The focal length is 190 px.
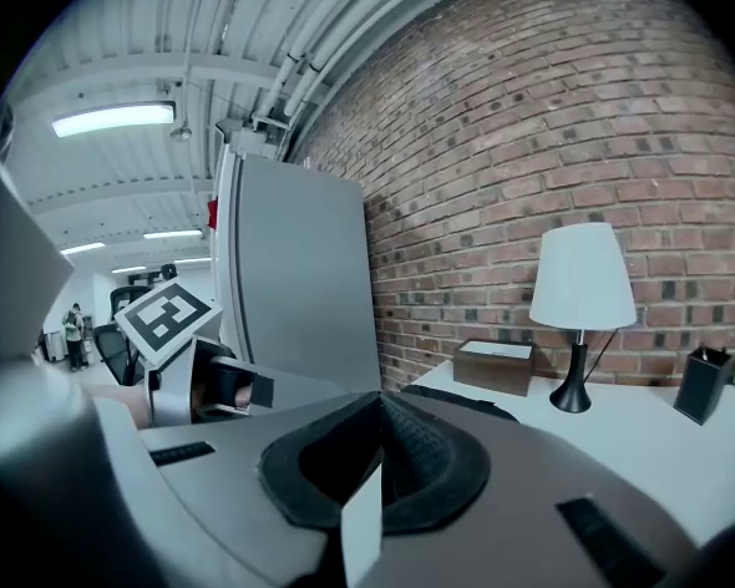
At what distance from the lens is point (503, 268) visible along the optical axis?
44.6 cm

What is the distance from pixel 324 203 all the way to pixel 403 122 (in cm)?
49.8

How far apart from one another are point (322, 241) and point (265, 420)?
64.9 centimetres

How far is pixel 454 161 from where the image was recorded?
0.509 m

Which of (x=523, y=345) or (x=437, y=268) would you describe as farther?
(x=437, y=268)

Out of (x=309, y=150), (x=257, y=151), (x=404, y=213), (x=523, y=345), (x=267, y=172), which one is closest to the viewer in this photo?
(x=523, y=345)

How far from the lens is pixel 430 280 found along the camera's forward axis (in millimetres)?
643

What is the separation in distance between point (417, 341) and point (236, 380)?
2.229 ft

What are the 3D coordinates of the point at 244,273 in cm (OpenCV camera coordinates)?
(-35.3, -6.0, 49.3)

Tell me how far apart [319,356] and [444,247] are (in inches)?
22.39

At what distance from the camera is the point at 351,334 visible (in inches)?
28.69

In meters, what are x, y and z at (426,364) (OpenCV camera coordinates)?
(0.231, 0.278, 0.691)

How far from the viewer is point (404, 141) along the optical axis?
2.118ft

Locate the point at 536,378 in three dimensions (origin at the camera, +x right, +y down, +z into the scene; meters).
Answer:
(0.453, 0.228, 0.371)

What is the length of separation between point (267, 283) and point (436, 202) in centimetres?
60.8

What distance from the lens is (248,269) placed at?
50.0cm

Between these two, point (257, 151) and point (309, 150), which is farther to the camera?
point (257, 151)

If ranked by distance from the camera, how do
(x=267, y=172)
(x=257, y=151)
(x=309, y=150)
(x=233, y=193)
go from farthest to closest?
(x=257, y=151) → (x=309, y=150) → (x=267, y=172) → (x=233, y=193)

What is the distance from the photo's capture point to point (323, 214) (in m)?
0.657

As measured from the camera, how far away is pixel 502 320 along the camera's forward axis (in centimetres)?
46.1

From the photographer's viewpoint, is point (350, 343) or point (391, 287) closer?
point (350, 343)

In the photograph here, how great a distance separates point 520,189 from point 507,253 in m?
0.180

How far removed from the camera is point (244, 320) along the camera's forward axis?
0.490 m
